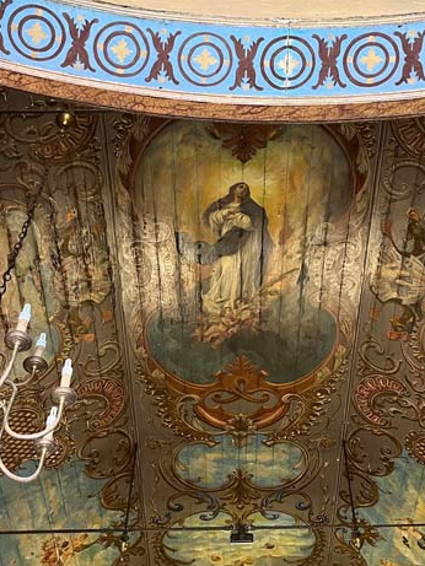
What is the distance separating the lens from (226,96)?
4693 millimetres

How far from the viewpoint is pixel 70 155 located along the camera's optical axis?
18.2 ft

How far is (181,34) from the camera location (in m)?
4.72

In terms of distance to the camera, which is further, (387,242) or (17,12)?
(387,242)

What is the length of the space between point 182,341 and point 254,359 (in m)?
0.68

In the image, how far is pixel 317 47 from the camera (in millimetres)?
4719

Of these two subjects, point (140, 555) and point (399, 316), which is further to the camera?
point (140, 555)

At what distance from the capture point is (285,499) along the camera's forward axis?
324 inches

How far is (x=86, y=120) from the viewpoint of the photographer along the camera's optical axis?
539 centimetres

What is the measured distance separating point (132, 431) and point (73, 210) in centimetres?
248

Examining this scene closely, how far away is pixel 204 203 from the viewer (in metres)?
5.90

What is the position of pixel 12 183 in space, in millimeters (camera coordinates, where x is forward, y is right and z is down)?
(5609, -1397, -699)

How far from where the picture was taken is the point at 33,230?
585cm

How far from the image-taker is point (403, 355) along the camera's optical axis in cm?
661

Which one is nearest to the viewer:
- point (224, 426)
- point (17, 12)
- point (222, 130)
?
point (17, 12)

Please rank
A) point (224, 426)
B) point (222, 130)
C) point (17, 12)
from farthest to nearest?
point (224, 426)
point (222, 130)
point (17, 12)

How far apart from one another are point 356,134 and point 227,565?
572 centimetres

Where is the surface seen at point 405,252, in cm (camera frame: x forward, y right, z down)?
(601, 148, -24)

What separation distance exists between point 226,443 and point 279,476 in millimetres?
744

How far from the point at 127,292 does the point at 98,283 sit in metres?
0.25

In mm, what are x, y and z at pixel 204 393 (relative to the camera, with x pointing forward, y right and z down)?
(7163, -69, 992)

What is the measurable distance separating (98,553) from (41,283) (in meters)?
3.62
